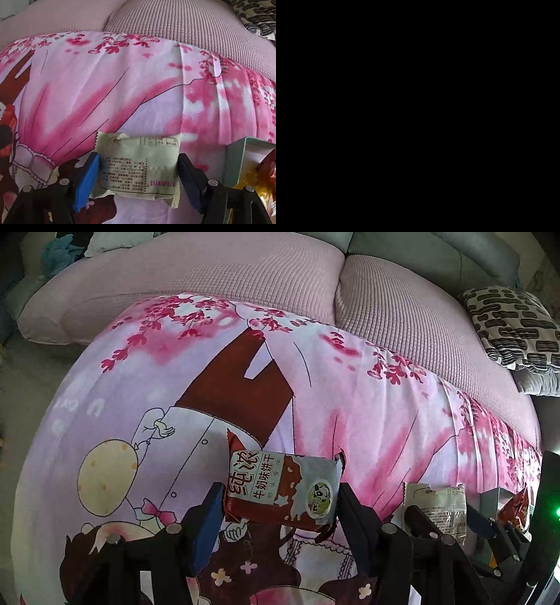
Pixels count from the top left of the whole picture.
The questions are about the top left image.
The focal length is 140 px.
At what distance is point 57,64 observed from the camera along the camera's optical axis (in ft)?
0.53

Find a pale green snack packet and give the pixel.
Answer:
(138, 166)

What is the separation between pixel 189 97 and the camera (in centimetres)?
14.5

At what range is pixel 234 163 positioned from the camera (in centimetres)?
9.7

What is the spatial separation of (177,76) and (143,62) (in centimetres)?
4.6

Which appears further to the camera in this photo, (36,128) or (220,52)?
(220,52)

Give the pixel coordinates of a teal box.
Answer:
[244,158]

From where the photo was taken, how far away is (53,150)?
115 millimetres

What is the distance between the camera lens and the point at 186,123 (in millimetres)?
132

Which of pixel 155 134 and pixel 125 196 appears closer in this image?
pixel 125 196

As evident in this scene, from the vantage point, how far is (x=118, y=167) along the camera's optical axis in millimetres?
99

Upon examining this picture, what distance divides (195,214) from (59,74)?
8.59 inches

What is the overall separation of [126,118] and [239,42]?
0.29 meters

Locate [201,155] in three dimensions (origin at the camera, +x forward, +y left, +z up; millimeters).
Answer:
(118, -61, -42)

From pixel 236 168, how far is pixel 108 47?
0.686 feet

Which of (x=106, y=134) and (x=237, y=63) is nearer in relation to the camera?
(x=106, y=134)

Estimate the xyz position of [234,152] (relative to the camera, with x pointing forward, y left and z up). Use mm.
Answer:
(105, -93, -38)

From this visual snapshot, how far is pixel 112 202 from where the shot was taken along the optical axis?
0.10 metres

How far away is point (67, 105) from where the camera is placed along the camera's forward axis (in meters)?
0.14
